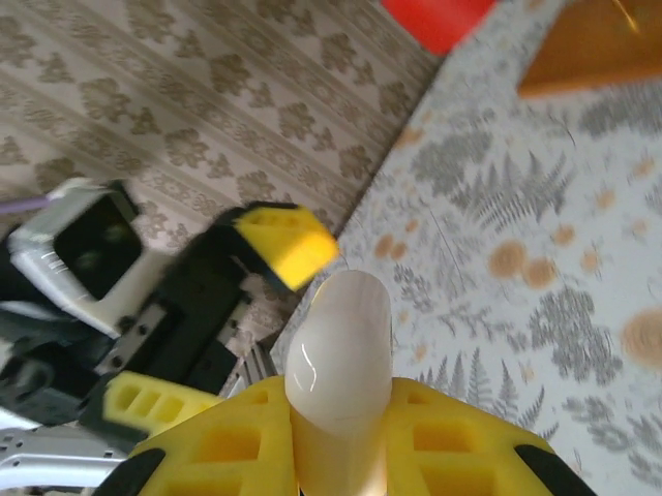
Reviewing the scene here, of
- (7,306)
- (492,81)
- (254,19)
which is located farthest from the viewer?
(254,19)

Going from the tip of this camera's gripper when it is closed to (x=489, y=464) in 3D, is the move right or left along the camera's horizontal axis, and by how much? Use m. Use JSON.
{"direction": "right", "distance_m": 0.021}

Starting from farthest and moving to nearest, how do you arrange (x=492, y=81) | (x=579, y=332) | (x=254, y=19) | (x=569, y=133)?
(x=254, y=19) > (x=492, y=81) > (x=569, y=133) > (x=579, y=332)

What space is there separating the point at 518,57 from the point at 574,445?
0.476 m

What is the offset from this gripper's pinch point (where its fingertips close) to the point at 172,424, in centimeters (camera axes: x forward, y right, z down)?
(5.7, -6.2, 3.1)

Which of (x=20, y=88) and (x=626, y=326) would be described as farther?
(x=20, y=88)

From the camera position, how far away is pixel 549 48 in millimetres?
462

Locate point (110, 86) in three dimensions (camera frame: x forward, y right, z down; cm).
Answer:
(61.5, -34.5, -24.9)

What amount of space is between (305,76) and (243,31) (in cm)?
12.4

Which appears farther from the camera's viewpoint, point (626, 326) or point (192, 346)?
point (626, 326)

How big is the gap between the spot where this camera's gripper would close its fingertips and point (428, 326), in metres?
0.365

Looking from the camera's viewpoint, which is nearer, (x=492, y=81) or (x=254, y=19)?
(x=492, y=81)

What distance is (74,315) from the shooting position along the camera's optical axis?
0.662ft

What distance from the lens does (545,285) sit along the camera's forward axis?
348mm

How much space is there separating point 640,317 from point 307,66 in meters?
0.621

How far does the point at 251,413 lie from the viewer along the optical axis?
74 mm

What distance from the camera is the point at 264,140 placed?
0.715 meters

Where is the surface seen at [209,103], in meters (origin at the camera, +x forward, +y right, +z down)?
(0.670, -0.207, -0.240)

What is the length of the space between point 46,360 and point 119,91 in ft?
1.770

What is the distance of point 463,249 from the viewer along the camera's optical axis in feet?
1.481

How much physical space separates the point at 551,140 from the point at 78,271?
435 millimetres

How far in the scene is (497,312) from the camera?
1.234 ft

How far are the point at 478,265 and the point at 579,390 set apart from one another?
0.162 metres

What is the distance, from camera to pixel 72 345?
216 mm

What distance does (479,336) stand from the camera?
0.381 metres

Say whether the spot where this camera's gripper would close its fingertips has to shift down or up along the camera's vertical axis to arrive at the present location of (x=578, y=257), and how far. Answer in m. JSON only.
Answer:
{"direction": "up", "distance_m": 0.027}

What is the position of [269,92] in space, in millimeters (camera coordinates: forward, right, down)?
(696, -112, -268)
